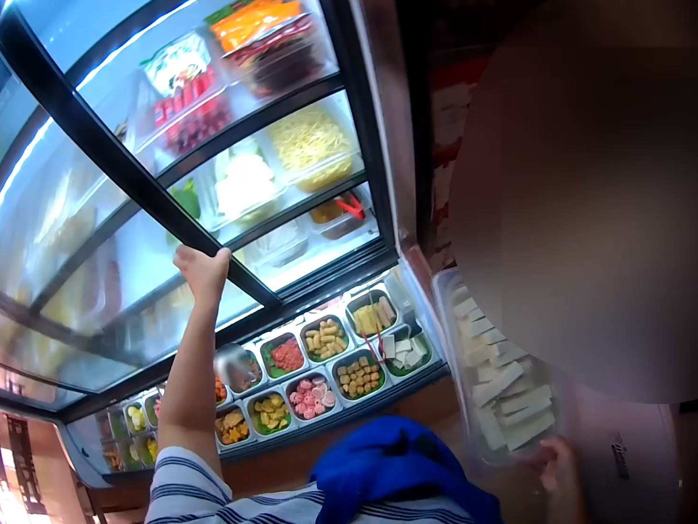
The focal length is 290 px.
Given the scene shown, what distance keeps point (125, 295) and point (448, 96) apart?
0.901 meters

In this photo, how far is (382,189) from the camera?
21.85 inches

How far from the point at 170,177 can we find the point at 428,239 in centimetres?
67.4

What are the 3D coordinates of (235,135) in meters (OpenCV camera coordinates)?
(-0.176, -0.199, 0.399)

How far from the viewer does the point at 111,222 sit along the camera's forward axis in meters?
0.375

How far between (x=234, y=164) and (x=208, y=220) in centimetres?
18.2

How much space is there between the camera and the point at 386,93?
35.7 centimetres

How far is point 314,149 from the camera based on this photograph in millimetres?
546

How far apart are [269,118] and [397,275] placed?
65.7cm

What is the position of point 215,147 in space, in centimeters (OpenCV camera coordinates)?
(-20.6, -18.1, 39.5)

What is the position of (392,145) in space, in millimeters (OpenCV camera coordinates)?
(72, -189, 442)

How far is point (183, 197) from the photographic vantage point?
1.825 ft

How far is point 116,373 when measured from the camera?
0.717 m

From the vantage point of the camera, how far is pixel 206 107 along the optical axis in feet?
1.157

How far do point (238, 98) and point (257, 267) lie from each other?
1.513 ft

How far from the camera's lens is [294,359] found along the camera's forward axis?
96.3 cm

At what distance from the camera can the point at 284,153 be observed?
56.3cm
